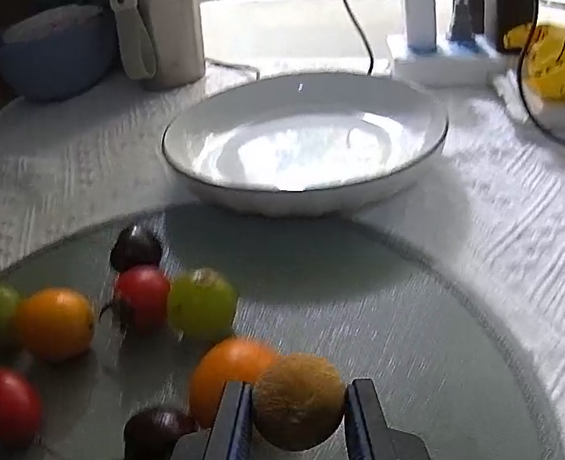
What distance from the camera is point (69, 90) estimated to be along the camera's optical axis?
463 millimetres

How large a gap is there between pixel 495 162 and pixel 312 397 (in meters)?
0.23

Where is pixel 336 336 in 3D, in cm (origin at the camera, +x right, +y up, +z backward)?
(2.2, -4.4, -19.3)

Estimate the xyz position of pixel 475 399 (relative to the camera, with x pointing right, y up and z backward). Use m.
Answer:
(0.071, -0.062, -0.160)

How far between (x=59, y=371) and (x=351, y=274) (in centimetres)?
14.2

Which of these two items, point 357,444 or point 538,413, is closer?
point 357,444

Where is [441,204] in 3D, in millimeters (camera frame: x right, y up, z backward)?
(88, 15, -257)

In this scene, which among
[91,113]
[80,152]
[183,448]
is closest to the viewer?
[183,448]

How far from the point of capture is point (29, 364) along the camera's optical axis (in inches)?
7.78

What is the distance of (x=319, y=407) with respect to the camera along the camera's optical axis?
10.8cm

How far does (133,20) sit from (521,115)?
33.1cm

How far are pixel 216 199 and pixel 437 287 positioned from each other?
0.393 ft

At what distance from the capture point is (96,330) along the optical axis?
0.21m

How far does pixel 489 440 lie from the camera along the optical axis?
14.5 centimetres

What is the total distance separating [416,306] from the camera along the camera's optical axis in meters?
0.20

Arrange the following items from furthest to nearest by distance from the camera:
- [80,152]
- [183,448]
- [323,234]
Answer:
[80,152] > [323,234] > [183,448]

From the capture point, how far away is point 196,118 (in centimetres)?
32.7

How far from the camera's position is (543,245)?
22.1cm

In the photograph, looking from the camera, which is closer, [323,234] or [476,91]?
[323,234]

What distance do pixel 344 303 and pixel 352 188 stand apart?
0.183ft

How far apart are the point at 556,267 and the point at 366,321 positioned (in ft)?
0.33

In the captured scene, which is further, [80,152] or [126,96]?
[126,96]

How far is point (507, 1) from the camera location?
0.34 metres
